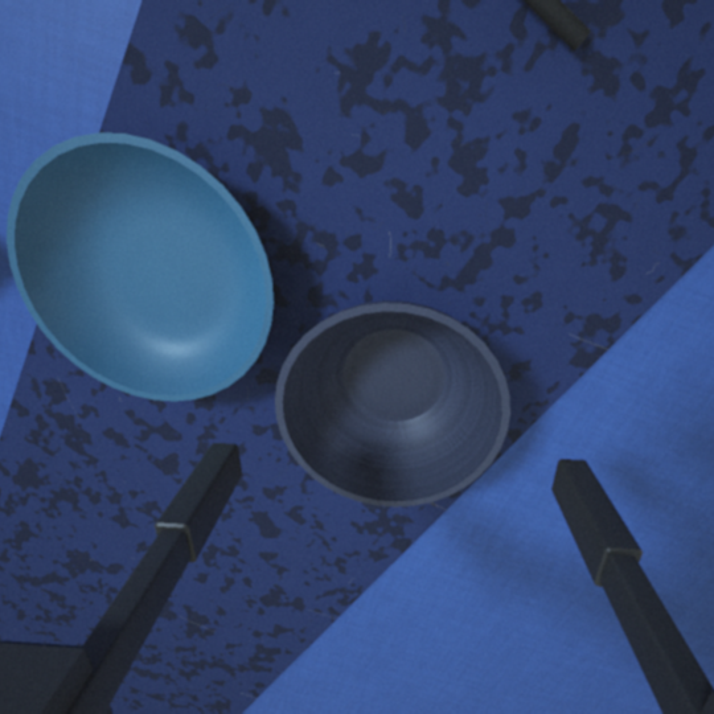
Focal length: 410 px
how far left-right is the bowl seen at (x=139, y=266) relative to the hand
left 11.3 cm
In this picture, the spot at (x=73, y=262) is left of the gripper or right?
left
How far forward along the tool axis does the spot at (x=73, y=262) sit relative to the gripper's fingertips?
around 6.6 cm
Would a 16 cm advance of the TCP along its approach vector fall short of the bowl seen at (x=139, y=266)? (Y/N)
N
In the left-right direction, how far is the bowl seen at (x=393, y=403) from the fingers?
left 0.2 cm
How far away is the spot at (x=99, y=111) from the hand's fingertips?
around 17.7 cm
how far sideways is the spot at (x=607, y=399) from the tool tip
right 10.0 cm
